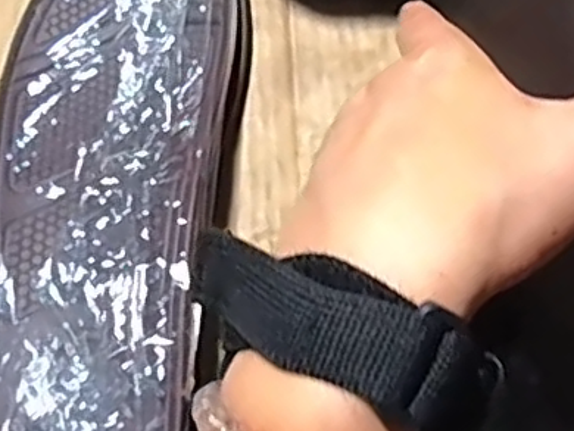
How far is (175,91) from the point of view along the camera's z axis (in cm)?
33.9

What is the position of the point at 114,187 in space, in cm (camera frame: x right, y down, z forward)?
(-6.7, -1.1, 32.1)

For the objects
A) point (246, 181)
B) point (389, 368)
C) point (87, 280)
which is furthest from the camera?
point (246, 181)

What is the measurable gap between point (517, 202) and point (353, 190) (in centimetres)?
4.0

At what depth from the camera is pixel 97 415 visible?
11.29 inches

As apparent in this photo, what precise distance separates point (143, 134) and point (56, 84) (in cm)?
5.3

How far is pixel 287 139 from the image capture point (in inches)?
13.83

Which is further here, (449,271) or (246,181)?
(246,181)

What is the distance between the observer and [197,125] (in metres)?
0.326

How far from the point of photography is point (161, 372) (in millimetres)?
283

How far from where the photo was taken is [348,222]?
0.646ft

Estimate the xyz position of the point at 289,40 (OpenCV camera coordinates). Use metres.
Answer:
(0.001, -0.080, 0.367)

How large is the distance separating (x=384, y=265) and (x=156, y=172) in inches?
6.05

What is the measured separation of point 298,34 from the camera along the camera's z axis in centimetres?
36.7

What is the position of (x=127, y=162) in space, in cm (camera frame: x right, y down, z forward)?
(-6.3, -2.1, 32.7)

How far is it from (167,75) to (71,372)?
0.127 m

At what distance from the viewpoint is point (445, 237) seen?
19.1 cm

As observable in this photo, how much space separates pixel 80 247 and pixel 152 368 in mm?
58

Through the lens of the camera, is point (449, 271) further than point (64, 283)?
No

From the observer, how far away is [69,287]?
0.305 m

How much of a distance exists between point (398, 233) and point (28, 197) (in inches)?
7.36

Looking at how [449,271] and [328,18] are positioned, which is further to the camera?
[328,18]

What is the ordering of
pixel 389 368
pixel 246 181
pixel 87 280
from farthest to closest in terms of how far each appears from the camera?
pixel 246 181
pixel 87 280
pixel 389 368
